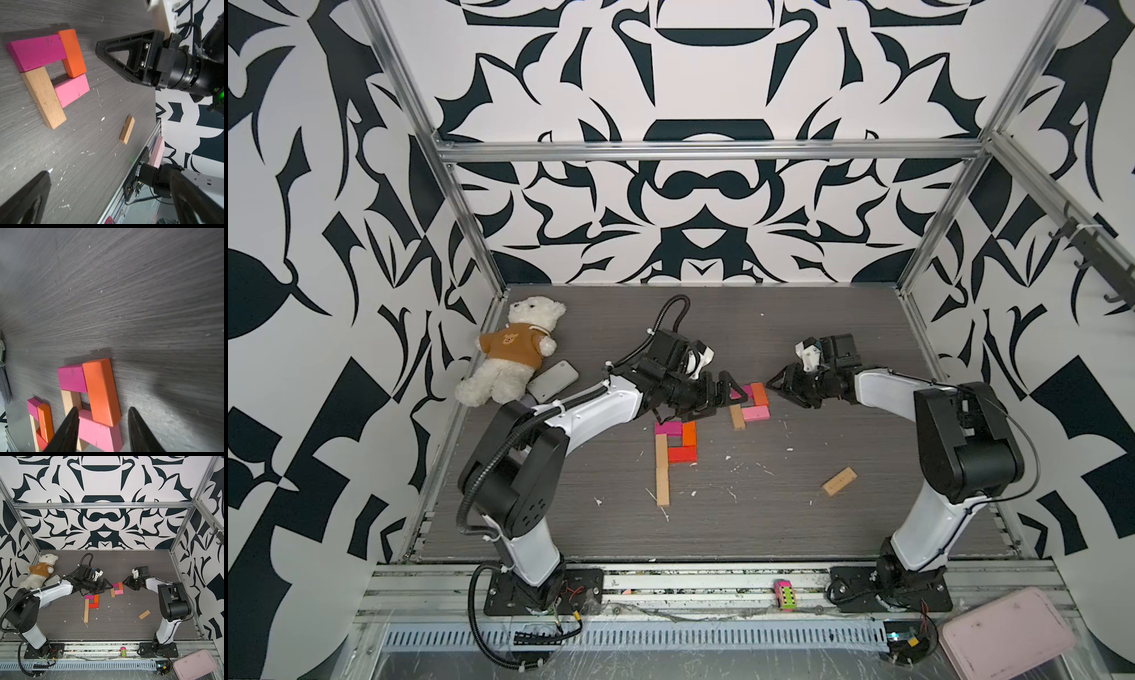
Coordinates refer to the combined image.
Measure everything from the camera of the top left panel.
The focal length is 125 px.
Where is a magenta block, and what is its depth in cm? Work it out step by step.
Location: (38, 52)
Endpoints: (12, 58), (62, 42)
Size in the image = sqrt((62 - 12)**2 + (58 - 42)**2) = 52 px
Actual size ~ 6.2 cm
Depth = focal length * actual size / size in the image = 125 * 6.2 / 52 = 14.9 cm
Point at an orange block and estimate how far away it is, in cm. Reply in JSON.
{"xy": [72, 52], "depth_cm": 18.6}
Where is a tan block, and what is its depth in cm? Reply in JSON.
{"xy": [44, 97], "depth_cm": 15.8}
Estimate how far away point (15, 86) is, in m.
0.144
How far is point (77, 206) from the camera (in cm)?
24.0
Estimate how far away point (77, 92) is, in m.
0.200
